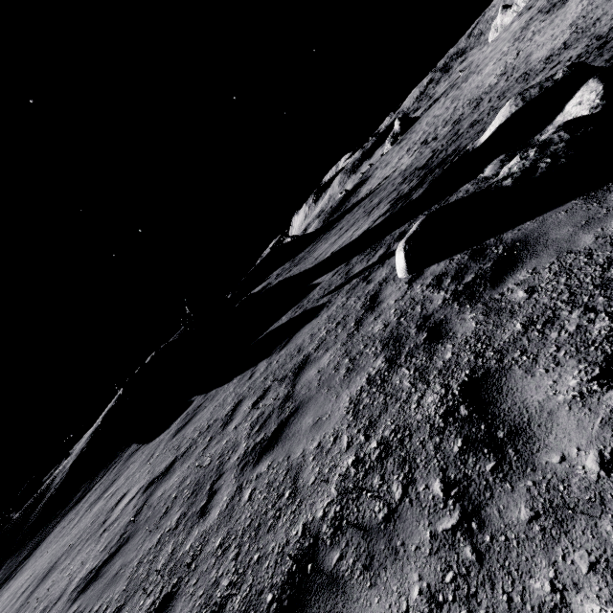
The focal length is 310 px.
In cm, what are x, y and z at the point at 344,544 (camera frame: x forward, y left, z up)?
(246, -30, -191)

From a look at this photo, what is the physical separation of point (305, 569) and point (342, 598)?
0.49 meters

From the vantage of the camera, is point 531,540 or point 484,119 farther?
point 484,119

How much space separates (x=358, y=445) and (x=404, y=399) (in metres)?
0.70

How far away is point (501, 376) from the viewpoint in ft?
8.89

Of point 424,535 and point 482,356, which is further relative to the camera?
point 482,356

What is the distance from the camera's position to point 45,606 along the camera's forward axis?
19.3 feet

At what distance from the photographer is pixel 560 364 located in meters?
2.41

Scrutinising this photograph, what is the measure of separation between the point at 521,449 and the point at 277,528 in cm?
243

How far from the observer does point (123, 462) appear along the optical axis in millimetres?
11516

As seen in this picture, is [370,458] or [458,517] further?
[370,458]

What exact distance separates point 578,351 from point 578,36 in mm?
28064

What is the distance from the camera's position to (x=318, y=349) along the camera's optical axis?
21.5 ft

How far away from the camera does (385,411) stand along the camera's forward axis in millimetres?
3410

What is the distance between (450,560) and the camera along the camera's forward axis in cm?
188

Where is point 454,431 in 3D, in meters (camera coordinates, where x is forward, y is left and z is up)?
(2.59, -1.25, -1.06)

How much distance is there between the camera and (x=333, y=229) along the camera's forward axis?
115 ft

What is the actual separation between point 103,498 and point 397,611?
1106 centimetres

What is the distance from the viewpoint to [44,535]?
11797mm

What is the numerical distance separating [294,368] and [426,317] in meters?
3.21

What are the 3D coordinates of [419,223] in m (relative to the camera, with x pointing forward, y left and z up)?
(6.63, -2.44, 1.79)

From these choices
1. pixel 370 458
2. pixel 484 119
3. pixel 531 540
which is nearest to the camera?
pixel 531 540

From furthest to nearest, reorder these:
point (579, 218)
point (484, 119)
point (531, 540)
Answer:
point (484, 119)
point (579, 218)
point (531, 540)
